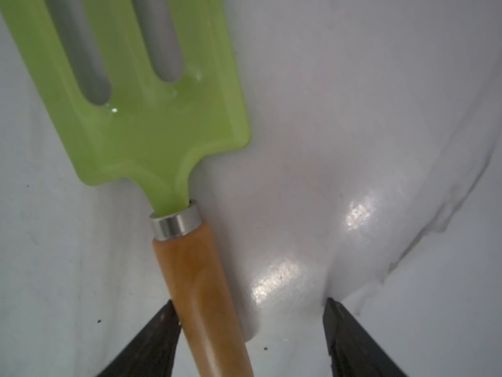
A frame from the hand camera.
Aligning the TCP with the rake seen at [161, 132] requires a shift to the left.
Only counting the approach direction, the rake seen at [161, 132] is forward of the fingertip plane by 1.3 centimetres.
